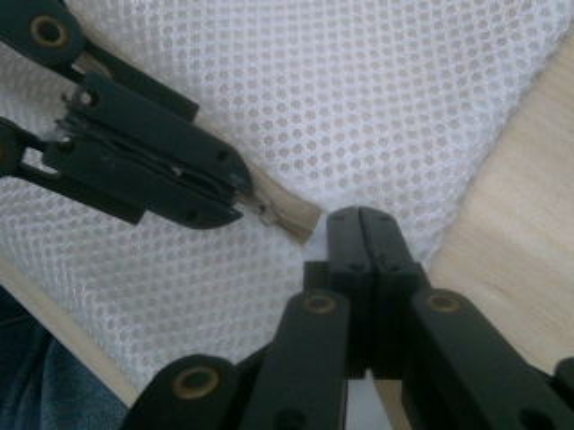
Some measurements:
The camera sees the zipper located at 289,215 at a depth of 11.1 centimetres.
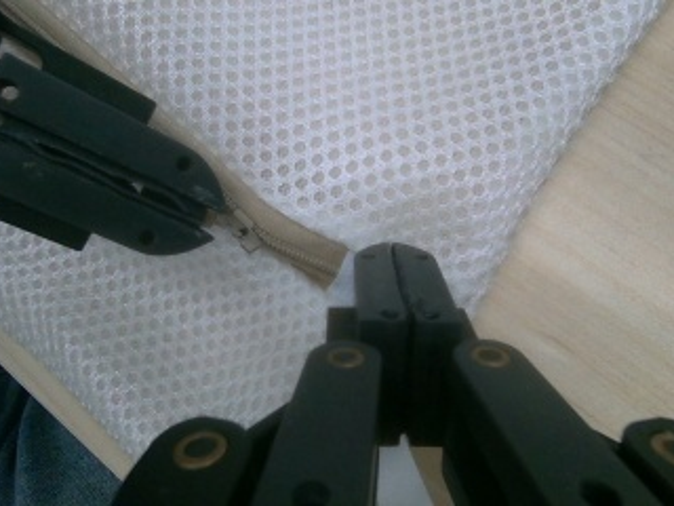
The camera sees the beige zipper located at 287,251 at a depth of 11.2 centimetres.
